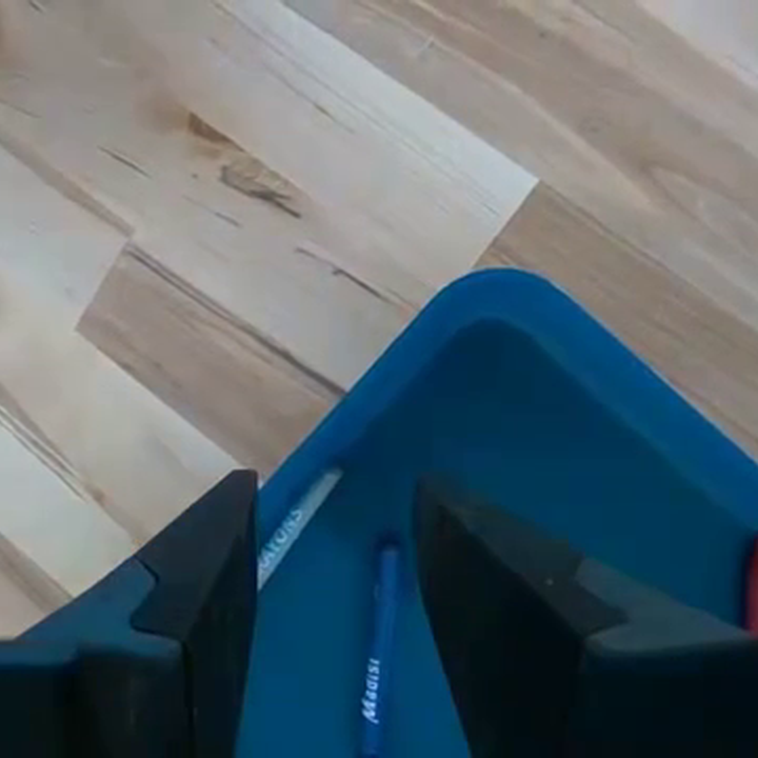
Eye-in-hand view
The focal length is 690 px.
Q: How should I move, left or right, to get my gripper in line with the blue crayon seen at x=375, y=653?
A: right
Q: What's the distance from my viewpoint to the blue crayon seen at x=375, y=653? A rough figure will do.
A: about 23 cm
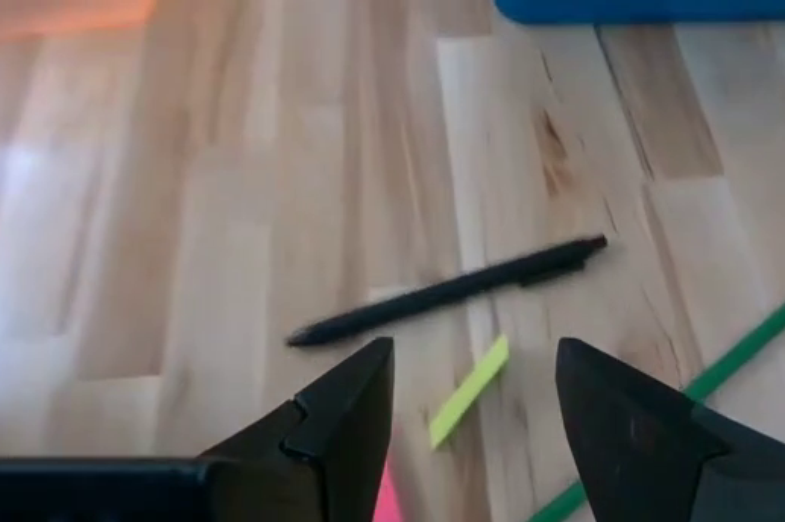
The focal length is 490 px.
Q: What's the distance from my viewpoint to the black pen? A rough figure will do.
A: about 21 cm
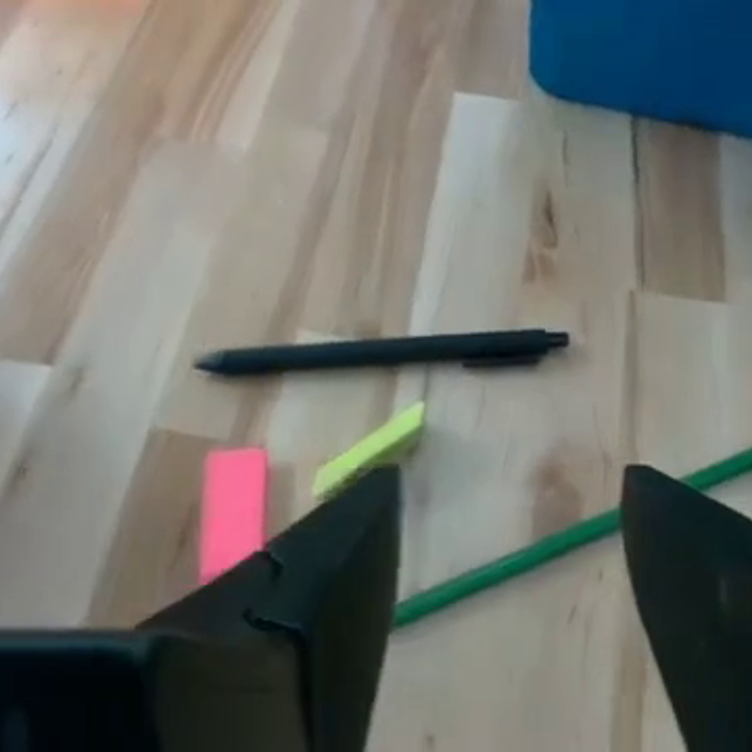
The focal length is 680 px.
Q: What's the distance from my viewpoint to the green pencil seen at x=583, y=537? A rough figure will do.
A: about 24 cm
